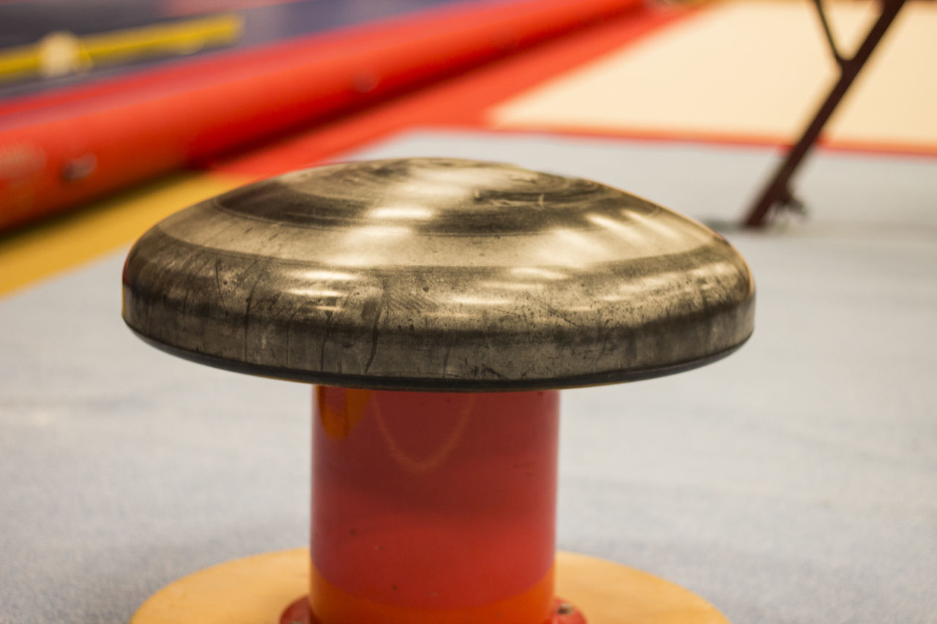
how long the wooden base platform in real life Answer: Approximately 0.57 m.
Estimate the distance from the camera to the wooden base platform. Answer: Approximately 1.73 m.
